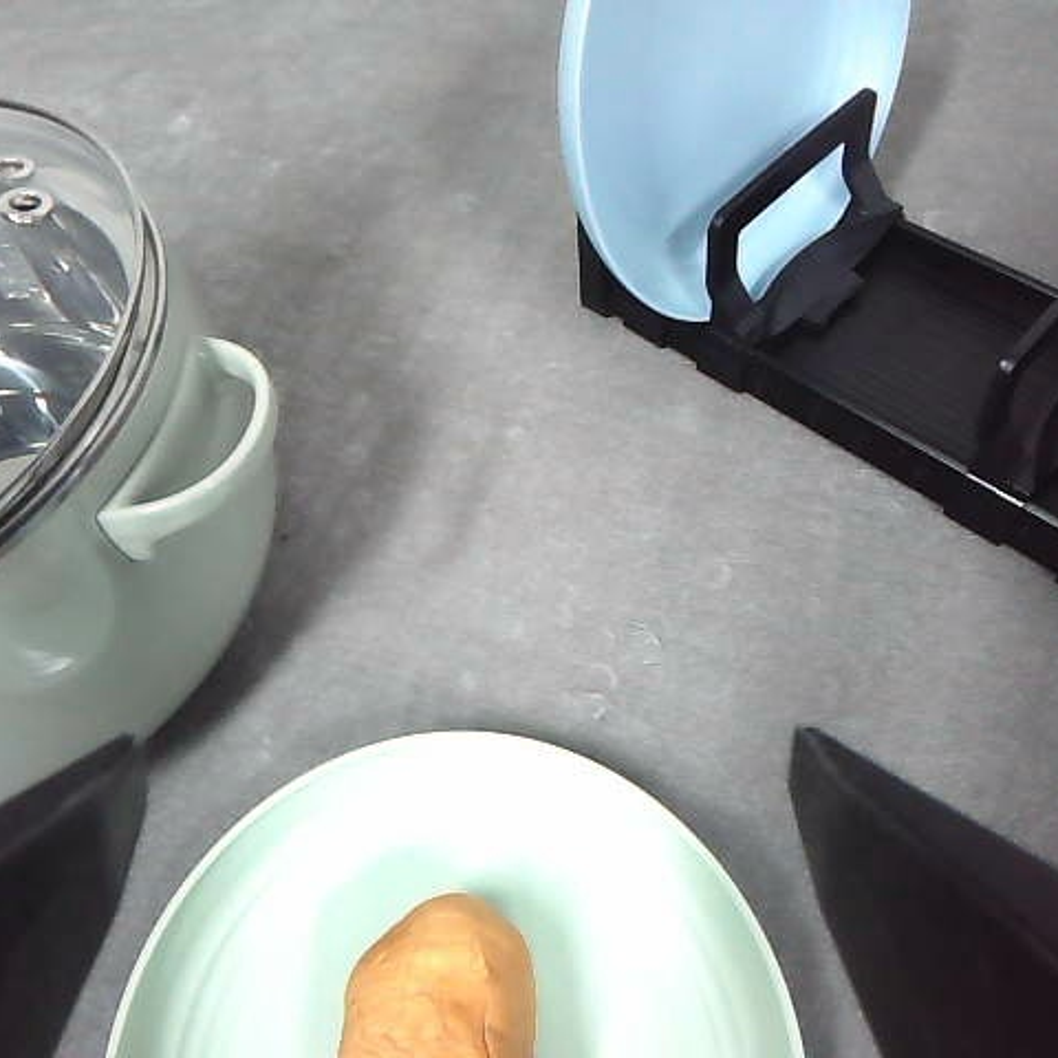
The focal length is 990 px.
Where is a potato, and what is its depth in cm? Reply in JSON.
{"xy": [441, 990], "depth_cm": 26.2}
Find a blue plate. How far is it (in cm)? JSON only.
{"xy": [682, 93], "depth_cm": 40.3}
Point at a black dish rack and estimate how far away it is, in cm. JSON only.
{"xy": [1001, 395], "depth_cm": 34.2}
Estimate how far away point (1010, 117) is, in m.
0.516
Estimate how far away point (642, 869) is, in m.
0.320
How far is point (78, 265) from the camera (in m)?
0.373
